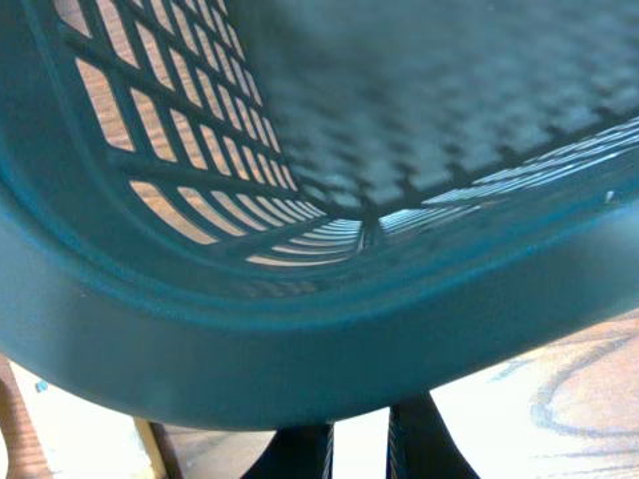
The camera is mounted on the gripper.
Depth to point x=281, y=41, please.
About 12.5in.
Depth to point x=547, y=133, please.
About 12.1in.
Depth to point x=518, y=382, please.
About 12.8in.
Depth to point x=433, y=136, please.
About 12.4in.
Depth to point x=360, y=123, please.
About 12.5in.
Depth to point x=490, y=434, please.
About 12.8in.
